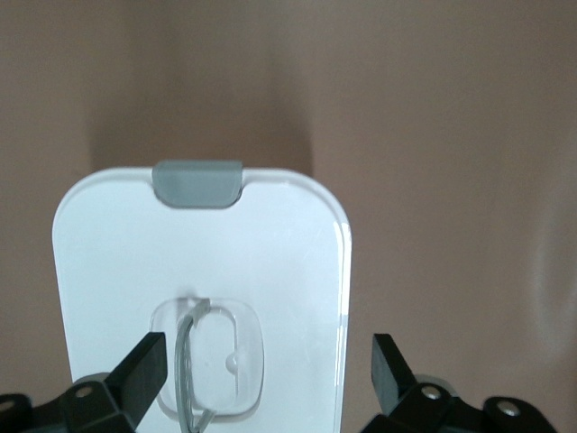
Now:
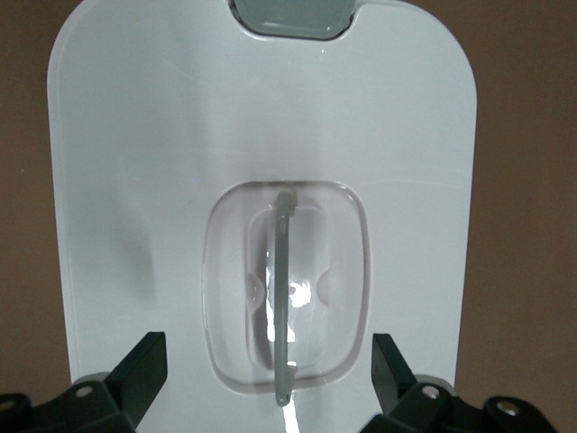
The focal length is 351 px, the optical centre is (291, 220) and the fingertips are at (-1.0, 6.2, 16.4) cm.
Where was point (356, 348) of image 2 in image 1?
[259, 401]
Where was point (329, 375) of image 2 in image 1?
[239, 416]
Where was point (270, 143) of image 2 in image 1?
[190, 274]
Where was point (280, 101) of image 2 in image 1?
[193, 249]
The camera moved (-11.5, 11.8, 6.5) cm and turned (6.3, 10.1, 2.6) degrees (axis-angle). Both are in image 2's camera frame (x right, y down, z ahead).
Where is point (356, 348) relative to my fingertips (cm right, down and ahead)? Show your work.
In image 1: (259, 401)
Lens distortion: small
Without the rotation = (259, 401) rotated by (-6.3, -10.1, -2.6) degrees = (201, 463)
Shift in x = 201 - 356 = -155 px
Pixels from centre = 201 - 291 = -90 px
Depth = (focal length × move right - pixels from centre × move ahead) / shift = (351 × (-11.5) - (-90) × 6.5) / (-155) = (-4036.5 - (-585)) / (-155) = -3451.5 / (-155) = 22.3 cm
Right of the camera = (x - centre x) × depth / focal length = (356 - 291) × 22.3 / 351 = 4.1 cm
Down from the camera = (y - centre y) × depth / focal length = (348 - 220) × 22.3 / 351 = 8.1 cm
Offset = (right, down, depth) - fingertips = (4.1, 8.1, 22.3) - (-1.0, 6.2, 16.4) = (5.1, 1.9, 5.9) cm
Between the fingers? no
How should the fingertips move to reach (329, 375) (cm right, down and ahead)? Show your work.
In image 1: (239, 416)
Lens distortion: small
Without the rotation = (239, 416) rotated by (-6.3, -10.1, -2.6) degrees = (178, 484)
Shift in x = 178 - 329 = -151 px
Pixels from centre = 178 - 291 = -113 px
Depth = (focal length × move right - pixels from centre × move ahead) / shift = (351 × (-11.5) - (-113) × 6.5) / (-151) = (-4036.5 - (-734.5)) / (-151) = -3302 / (-151) = 21.9 cm
Right of the camera = (x - centre x) × depth / focal length = (329 - 291) × 21.9 / 351 = 2.4 cm
Down from the camera = (y - centre y) × depth / focal length = (375 - 220) × 21.9 / 351 = 9.7 cm
Offset = (right, down, depth) - fingertips = (2.4, 9.7, 21.9) - (-1.0, 6.2, 16.4) = (3.4, 3.5, 5.5) cm
Between the fingers? no
